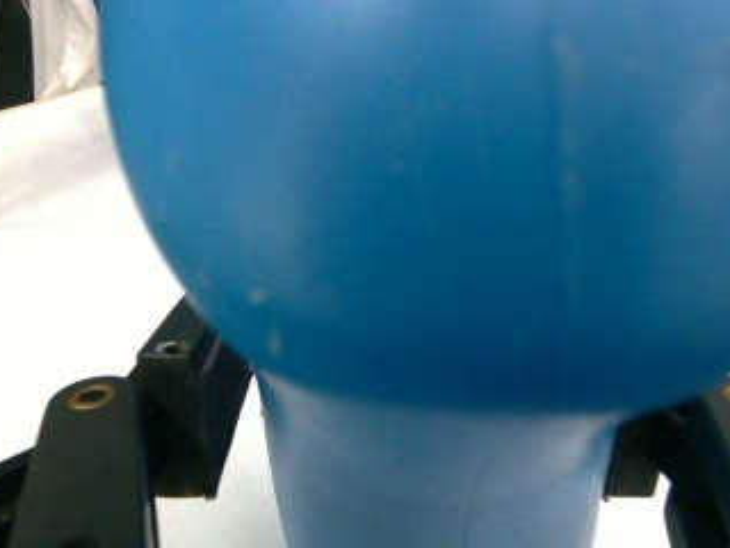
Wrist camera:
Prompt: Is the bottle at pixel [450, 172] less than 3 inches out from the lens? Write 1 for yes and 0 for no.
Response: 1

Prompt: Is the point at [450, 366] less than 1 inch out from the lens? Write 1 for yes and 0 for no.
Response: 0

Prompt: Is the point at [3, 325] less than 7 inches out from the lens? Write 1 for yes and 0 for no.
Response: 0

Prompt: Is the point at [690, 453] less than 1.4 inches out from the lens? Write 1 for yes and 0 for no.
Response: 0

